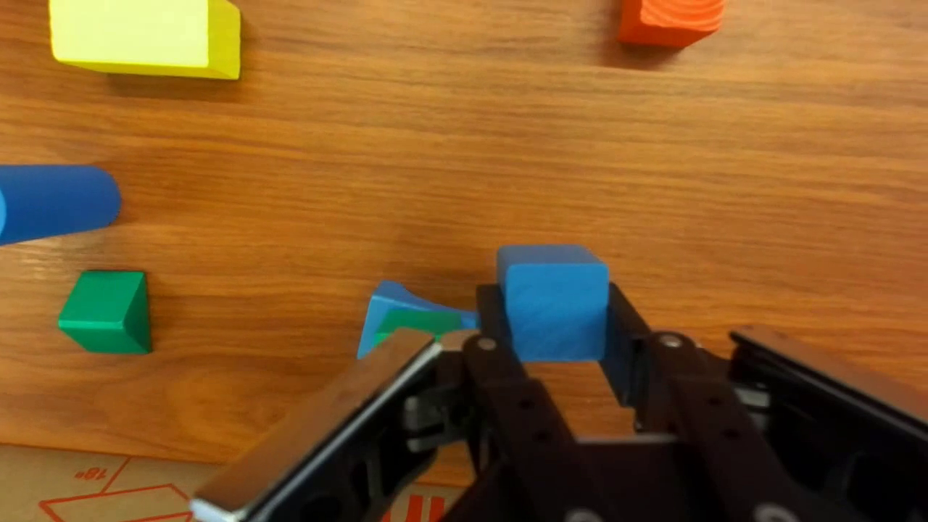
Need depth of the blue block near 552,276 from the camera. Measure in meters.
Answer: ~0.159m
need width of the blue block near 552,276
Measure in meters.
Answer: ~0.031m
